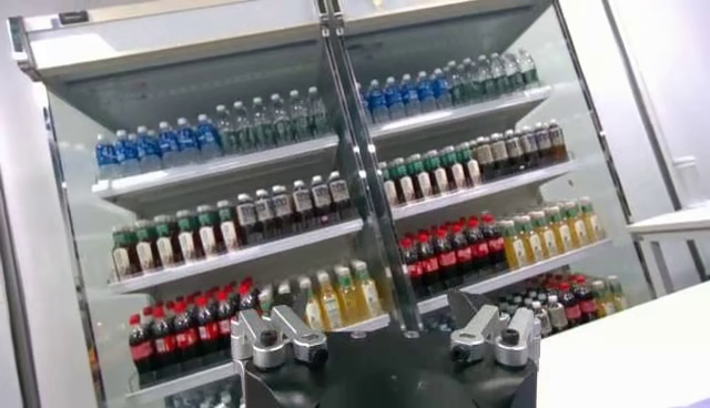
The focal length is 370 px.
Estimate the camera's range to the point at (527, 173). Answer in a sentence.
Answer:
I'd estimate 4.9 ft.
dist the point at (246, 246) to the point at (527, 173)? Tell me briefly.
Answer:
3.8 ft or so.
Distance of the point at (246, 246) from the lens? Tell me briefly.
Answer:
Looks like 4.3 ft.
Quick one: depth of the point at (188, 115)? Tell me briefly.
Answer:
5.1 ft from the camera.
Tell me the distance between the camera and the point at (469, 119). Tell me briefly.
Answer:
Around 5.2 ft.
